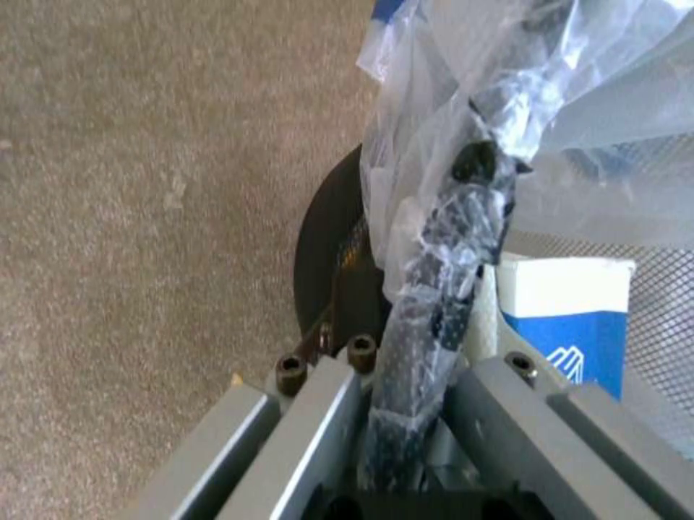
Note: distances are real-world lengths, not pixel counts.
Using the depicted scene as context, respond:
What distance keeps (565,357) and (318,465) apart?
17.9 centimetres

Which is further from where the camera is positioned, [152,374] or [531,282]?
[152,374]

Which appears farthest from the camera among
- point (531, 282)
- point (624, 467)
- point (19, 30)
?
point (19, 30)

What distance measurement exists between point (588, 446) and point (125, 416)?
0.279 metres

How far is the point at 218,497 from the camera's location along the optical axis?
6.8cm

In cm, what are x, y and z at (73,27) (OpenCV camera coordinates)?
(-19.9, -13.1, 25.5)

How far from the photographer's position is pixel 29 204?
0.777ft

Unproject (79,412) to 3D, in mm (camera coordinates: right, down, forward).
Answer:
(-182, 77, 239)

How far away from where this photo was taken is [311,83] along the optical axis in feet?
1.057

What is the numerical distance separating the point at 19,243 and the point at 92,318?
5.8cm

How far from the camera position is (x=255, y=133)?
11.78 inches

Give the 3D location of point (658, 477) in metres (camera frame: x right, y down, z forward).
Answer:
(0.058, 0.029, 0.064)

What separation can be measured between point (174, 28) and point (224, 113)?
0.063m

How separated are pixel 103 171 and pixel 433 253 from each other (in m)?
0.268

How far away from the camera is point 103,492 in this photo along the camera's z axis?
24.1 centimetres

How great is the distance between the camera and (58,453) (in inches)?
9.19

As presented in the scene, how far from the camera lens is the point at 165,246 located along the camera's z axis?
0.267 m

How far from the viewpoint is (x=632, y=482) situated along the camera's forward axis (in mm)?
66

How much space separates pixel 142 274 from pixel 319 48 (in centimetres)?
21.4

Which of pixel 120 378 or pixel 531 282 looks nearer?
pixel 531 282

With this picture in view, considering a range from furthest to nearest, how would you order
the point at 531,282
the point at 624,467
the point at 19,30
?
the point at 19,30 → the point at 531,282 → the point at 624,467

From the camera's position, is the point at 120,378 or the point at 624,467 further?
the point at 120,378

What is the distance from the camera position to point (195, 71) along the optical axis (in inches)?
11.21
